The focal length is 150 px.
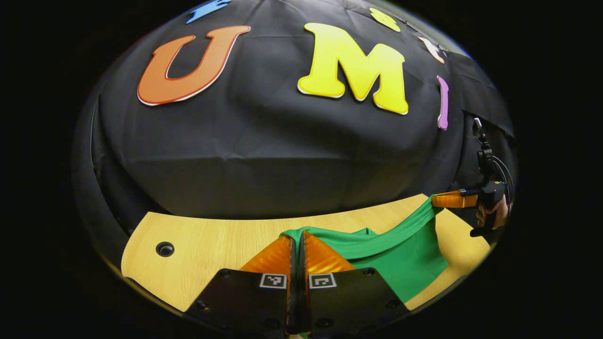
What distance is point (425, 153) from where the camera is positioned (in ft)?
1.36

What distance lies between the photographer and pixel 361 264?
0.22 meters

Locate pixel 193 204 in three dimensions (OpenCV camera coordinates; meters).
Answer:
(-0.266, 0.092, 0.302)

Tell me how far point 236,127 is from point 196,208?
0.823 feet

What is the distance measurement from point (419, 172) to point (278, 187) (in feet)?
1.73

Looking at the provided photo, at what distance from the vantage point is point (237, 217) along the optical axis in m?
0.35

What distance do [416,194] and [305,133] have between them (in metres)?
0.58

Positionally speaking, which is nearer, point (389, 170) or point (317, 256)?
point (317, 256)

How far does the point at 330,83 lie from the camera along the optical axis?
273 millimetres

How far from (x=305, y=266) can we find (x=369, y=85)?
0.41 meters

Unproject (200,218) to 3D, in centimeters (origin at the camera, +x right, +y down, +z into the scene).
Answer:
(-25.7, 13.6, 31.0)

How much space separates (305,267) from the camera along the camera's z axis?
81 mm

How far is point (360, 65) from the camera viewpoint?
0.26 meters

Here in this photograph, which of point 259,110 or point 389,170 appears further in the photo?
point 389,170

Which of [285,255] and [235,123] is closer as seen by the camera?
[285,255]

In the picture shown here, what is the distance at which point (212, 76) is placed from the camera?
213mm

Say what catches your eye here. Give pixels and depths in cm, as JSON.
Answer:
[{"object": "table", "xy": [212, 245], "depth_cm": 24.5}]

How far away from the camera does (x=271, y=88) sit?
25.7 cm
